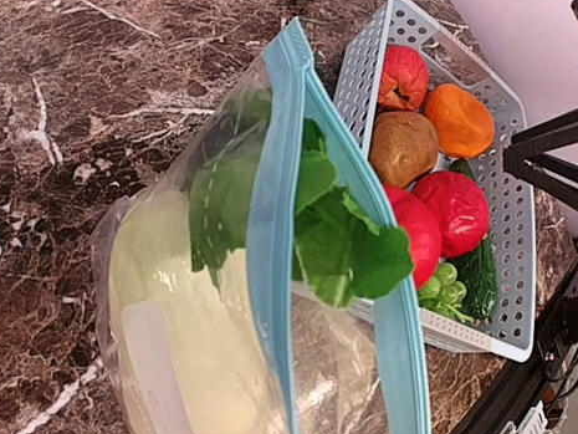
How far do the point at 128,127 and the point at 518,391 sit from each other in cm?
47.6

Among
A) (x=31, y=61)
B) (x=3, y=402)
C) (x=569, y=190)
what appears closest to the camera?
(x=3, y=402)

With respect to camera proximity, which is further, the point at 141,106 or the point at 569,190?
the point at 141,106

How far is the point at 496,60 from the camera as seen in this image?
634mm

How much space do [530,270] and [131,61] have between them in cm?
37.7

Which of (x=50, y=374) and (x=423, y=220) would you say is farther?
(x=423, y=220)

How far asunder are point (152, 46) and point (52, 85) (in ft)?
0.283

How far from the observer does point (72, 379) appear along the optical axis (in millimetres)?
216

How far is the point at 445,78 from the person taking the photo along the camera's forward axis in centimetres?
42.9

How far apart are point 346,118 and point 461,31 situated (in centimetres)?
40.2

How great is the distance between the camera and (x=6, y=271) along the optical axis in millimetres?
214

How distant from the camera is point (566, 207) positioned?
2.077 feet

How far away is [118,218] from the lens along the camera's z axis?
249 mm

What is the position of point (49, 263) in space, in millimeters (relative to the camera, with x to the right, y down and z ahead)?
(-145, 27, 229)

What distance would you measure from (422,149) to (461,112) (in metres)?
0.093

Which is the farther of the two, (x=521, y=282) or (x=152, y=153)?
(x=521, y=282)

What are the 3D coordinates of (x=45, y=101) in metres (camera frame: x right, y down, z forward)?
(-0.167, -0.081, 0.253)

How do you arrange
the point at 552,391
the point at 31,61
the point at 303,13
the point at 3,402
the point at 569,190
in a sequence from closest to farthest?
the point at 3,402, the point at 569,190, the point at 31,61, the point at 303,13, the point at 552,391

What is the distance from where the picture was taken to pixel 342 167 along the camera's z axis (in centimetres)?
9.8

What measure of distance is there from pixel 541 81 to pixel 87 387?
2.398 ft

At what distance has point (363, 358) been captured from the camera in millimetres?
301

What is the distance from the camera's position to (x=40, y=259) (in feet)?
0.745

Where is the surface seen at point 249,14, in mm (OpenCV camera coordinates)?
(-37, -190, 368)
